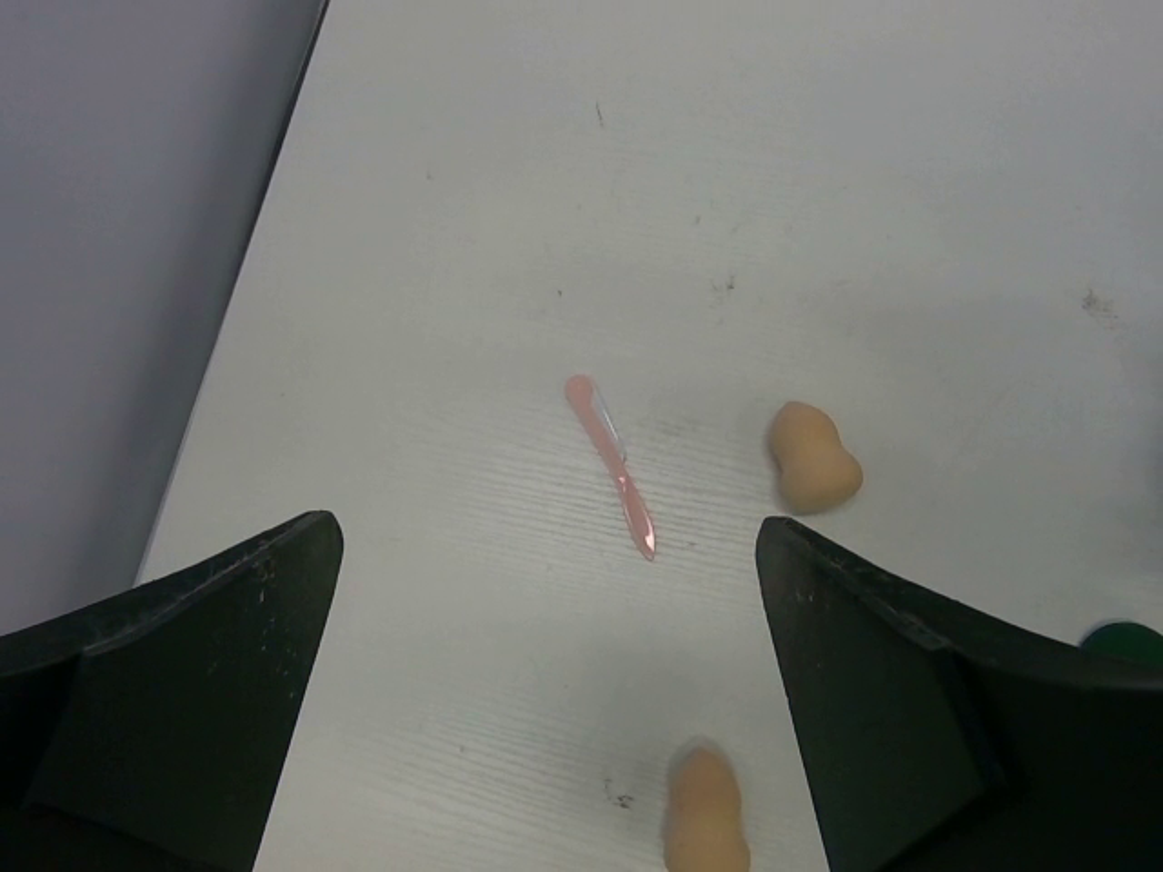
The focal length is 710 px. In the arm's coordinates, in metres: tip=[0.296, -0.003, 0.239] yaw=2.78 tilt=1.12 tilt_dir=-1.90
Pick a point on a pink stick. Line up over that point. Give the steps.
Pink stick: pixel (613, 465)
Where the gripper would land: (594, 583)
Gap right in the image ≈ 0.010 m
Gap up in the image ≈ 0.061 m
Image right, in the arm's axes = (cos(yaw), sin(yaw)) = (cos(2.78), sin(2.78)) = (-0.935, 0.354)
Image up, in the arm's axes = (-sin(yaw), cos(yaw)) = (-0.354, -0.935)
Move = gap right * image right + gap up * image up = 0.010 * (-0.935, 0.354) + 0.061 * (-0.354, -0.935) = (-0.031, -0.053) m
Goal = tip + move = (0.296, -0.003) + (-0.031, -0.053) = (0.265, -0.056) m
Length of the move = sqrt((-0.031)^2 + (-0.053)^2) = 0.061 m
Lined up to begin with (within 0.02 m)? 0.061 >= 0.02, so no
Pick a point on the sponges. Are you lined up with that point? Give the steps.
Sponges: pixel (704, 811)
Where the gripper would land: (594, 583)
Gap right in the image ≈ 0.049 m
Gap up in the image ≈ -0.101 m
Image right, in the arm's axes = (cos(yaw), sin(yaw)) = (cos(2.78), sin(2.78)) = (-0.935, 0.354)
Image up, in the arm's axes = (-sin(yaw), cos(yaw)) = (-0.354, -0.935)
Move = gap right * image right + gap up * image up = 0.049 * (-0.935, 0.354) + (-0.101) * (-0.354, -0.935) = (-0.010, 0.112) m
Goal = tip + move = (0.296, -0.003) + (-0.010, 0.112) = (0.286, 0.109) m
Length of the move = sqrt((-0.010)^2 + 0.112^2) = 0.112 m
Lined up (within 0.02 m)? 0.112 >= 0.02, so no
